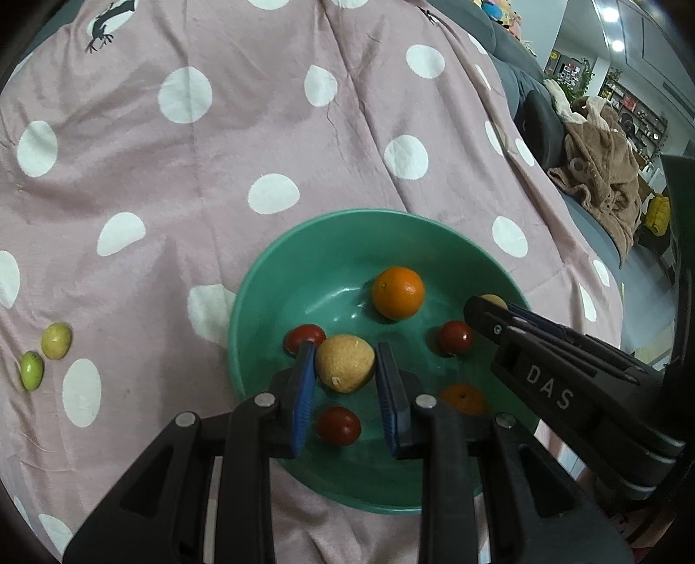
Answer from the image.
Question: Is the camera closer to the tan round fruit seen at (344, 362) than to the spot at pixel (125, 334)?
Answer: yes

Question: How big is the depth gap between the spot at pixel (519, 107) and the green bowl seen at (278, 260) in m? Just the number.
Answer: 0.446

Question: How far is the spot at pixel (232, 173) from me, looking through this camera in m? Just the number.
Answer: 0.297

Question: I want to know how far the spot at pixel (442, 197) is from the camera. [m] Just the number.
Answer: 0.349

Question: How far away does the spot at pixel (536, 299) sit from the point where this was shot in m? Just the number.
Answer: 0.291

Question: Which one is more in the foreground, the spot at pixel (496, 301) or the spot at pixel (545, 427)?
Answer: spot at pixel (496, 301)

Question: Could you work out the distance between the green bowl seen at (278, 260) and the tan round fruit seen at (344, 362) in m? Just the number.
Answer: 0.091

